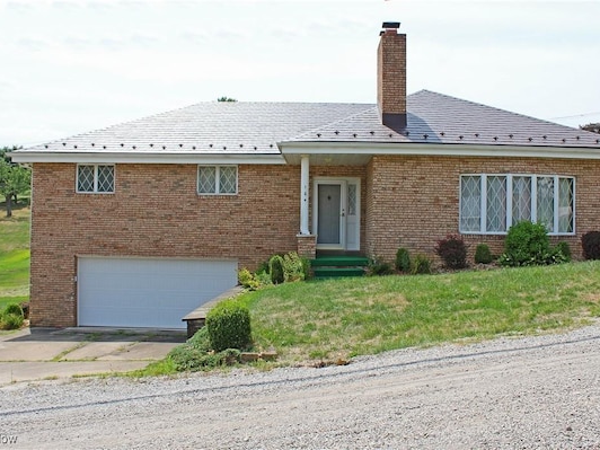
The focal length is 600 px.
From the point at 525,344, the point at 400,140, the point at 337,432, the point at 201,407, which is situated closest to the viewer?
the point at 337,432

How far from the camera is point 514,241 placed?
1453 cm

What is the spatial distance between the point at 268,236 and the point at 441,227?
4.94 meters

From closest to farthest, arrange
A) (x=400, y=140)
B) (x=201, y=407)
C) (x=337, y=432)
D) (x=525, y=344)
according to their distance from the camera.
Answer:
(x=337, y=432) → (x=201, y=407) → (x=525, y=344) → (x=400, y=140)

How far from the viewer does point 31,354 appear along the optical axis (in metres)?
12.6

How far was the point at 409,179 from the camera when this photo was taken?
50.0ft

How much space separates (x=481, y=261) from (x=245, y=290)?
589 cm

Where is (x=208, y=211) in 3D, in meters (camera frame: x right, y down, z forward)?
(-2.63, -0.39, 17.35)

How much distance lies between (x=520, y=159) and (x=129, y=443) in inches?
510

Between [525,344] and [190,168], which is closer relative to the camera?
[525,344]

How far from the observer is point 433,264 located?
15012mm

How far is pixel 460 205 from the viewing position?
50.5ft

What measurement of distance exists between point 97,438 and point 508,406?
360 cm

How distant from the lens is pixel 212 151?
17062 mm

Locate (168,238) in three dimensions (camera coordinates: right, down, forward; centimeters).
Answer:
(-376, 39, 1737)

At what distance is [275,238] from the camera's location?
17268 millimetres

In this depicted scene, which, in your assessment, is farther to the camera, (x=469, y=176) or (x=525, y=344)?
(x=469, y=176)

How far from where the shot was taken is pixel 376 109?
17.8 meters

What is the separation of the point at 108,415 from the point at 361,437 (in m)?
2.67

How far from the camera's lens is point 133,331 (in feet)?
54.8

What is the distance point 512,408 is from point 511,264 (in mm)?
9965

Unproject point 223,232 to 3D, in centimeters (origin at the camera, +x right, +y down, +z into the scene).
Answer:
(-218, 23, 1732)
